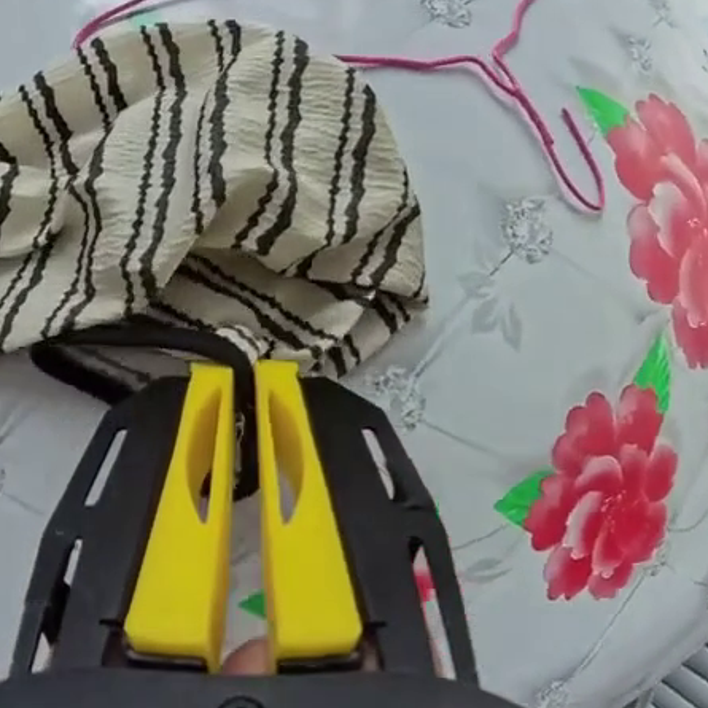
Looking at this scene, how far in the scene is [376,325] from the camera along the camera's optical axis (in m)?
0.168

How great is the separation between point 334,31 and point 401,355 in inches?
5.86

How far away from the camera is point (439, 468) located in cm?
18.1

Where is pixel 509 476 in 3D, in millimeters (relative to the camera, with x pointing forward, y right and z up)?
(190, 70, -51)

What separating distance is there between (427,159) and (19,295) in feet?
0.567

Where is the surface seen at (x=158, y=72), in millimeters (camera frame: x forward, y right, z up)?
(141, -68, 111)

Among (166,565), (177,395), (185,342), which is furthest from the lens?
(185,342)

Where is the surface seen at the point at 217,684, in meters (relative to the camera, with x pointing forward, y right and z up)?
(0.044, -0.014, -0.041)

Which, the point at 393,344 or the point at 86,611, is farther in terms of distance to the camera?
the point at 393,344

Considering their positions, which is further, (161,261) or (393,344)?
(393,344)

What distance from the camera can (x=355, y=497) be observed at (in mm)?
81

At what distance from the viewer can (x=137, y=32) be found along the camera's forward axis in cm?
13.3

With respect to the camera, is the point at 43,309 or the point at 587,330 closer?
the point at 43,309

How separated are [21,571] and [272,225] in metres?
0.169

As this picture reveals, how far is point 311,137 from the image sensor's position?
14.3 cm

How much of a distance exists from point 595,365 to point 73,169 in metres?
0.242

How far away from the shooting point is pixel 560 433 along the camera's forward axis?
19.9 cm

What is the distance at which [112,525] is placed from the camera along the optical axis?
0.065 meters

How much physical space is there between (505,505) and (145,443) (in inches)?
6.34

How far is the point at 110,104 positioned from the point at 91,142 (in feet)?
0.057

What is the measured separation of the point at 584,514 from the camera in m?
0.203

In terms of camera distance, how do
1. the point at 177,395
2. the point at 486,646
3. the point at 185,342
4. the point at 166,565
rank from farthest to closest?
1. the point at 486,646
2. the point at 185,342
3. the point at 177,395
4. the point at 166,565

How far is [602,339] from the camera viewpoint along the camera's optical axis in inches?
8.17
